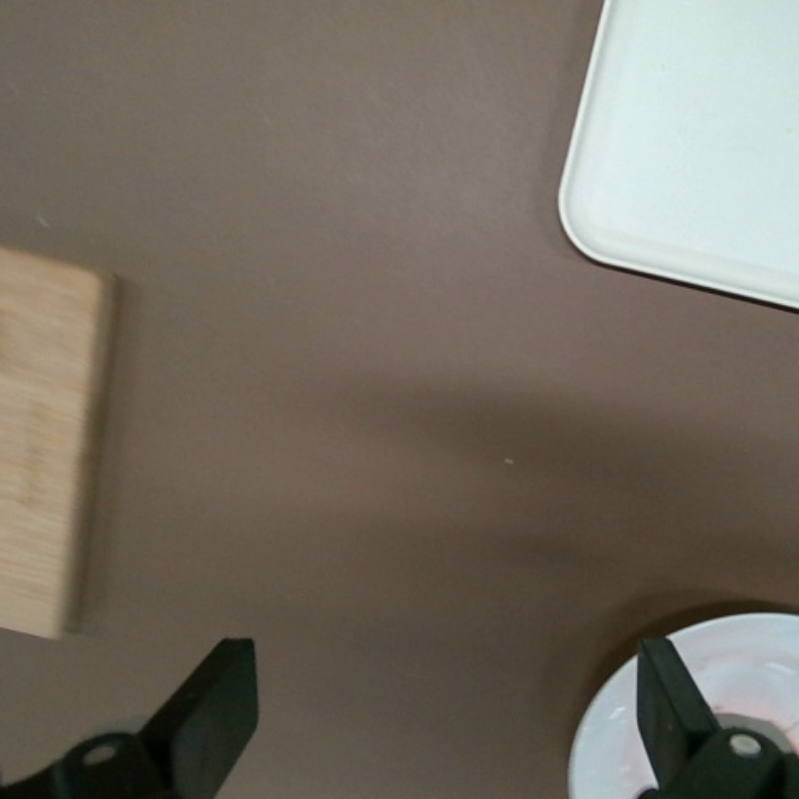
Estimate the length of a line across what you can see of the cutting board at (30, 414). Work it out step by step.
Actual span ≈ 23.9 cm
Edge pixels: (30, 256), (30, 633)
Apparent span = 633 - 256 = 377 px
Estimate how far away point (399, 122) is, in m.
0.359
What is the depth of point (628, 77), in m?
0.348
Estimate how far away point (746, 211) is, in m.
0.359
